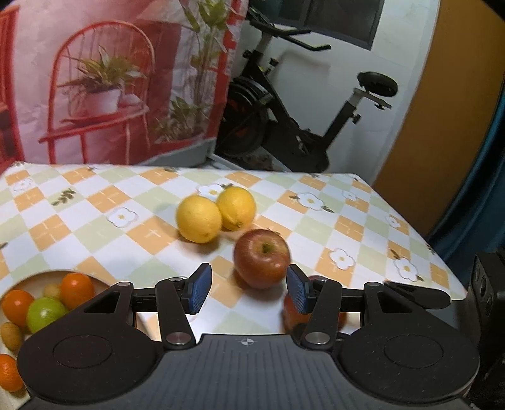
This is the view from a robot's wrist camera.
- To grasp the apple located at <262, 256>, what opening width is needed? No need to be exact.
- about 0.06 meters
- Is the apple located at <262, 256> or is the orange located at <78, 289> the farther one from the camera?
- the apple
- Work out how far the orange located at <78, 289> is from the exercise bike located at <248, 128>. No need to be exact.
- about 1.30 meters
- distance camera the exercise bike
No need to be exact.
- about 1.33 meters
